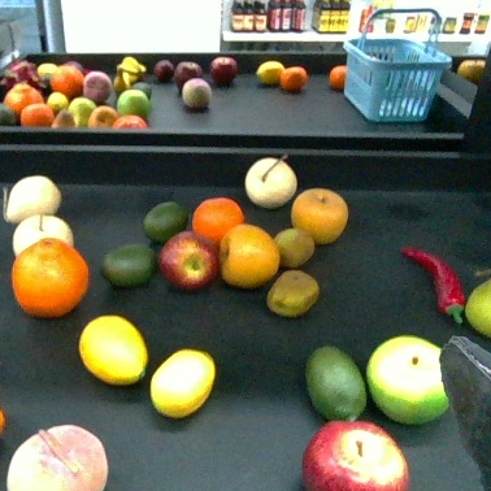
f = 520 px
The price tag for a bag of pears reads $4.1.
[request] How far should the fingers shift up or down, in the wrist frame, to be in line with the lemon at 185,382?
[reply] Target offset 0.310 metres down.
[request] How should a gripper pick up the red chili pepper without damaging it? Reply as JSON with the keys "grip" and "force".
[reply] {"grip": "pinch across the middle of its body", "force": "gentle"}
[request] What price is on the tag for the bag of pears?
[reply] $4.1
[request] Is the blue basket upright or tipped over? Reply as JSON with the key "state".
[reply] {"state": "upright"}
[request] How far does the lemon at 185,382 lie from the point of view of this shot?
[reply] Roughly 0.514 metres from the viewpoint.
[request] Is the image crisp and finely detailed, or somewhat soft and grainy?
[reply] Somewhat soft and grainy
